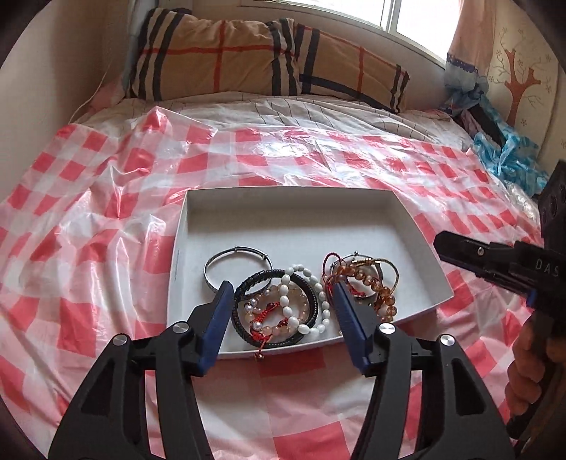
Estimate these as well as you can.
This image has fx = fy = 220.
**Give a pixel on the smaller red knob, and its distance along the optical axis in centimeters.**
Not found.

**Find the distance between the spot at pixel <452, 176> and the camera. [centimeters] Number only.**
48.2

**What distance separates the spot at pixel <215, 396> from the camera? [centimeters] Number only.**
13.2

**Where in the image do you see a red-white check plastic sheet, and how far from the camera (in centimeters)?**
<106, 283>, 16.8 centimetres

